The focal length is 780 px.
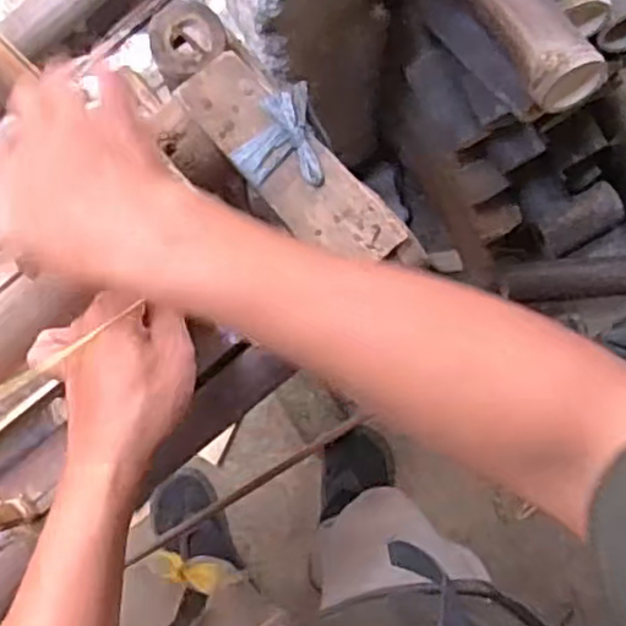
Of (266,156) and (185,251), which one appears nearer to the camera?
(185,251)

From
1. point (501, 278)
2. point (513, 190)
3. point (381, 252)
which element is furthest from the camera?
point (501, 278)

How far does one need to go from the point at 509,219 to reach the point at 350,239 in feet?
2.356

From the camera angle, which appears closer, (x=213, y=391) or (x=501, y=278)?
(x=213, y=391)

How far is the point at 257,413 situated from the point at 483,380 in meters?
1.165

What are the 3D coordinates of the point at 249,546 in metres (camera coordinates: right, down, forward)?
(-0.115, 0.419, 1.466)

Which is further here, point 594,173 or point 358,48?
point 594,173

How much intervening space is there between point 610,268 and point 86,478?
1.187 m

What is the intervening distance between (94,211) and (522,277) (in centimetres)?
112.7

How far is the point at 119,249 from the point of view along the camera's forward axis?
0.366 metres

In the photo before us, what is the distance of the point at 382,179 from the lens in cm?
140.9

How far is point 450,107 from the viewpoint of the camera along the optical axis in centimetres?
94.6

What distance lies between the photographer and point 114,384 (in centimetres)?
44.1

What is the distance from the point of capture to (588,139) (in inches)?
41.49

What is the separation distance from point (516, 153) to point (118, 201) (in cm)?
76.5

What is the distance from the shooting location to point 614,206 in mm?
1376

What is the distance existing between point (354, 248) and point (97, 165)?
18.5cm

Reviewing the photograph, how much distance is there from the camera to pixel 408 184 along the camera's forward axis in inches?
57.53

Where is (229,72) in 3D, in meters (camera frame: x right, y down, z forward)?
(-0.057, -0.167, 0.530)

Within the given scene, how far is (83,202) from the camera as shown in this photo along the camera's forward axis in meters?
0.373

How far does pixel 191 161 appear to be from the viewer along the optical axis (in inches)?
21.39

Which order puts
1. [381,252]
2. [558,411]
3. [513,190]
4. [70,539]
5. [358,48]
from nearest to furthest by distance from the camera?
1. [558,411]
2. [70,539]
3. [381,252]
4. [358,48]
5. [513,190]

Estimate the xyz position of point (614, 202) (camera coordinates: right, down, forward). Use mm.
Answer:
(535, -199, 1375)
